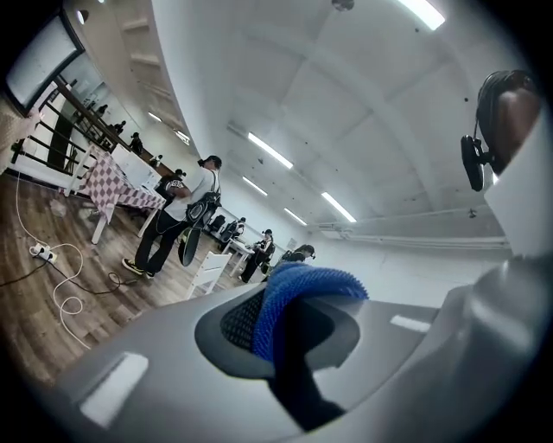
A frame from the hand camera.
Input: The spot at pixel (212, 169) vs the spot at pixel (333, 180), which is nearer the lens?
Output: spot at pixel (212, 169)
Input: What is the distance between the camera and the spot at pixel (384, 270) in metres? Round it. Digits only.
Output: 2.8
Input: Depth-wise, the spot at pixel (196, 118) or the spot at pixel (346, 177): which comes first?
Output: spot at pixel (196, 118)
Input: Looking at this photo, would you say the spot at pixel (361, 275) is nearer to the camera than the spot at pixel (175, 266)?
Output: no
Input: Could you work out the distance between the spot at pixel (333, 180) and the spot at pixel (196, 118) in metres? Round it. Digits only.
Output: 3.8
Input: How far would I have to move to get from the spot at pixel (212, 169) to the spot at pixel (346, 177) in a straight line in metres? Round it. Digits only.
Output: 3.2
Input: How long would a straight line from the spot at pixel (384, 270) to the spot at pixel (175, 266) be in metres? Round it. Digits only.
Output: 4.7
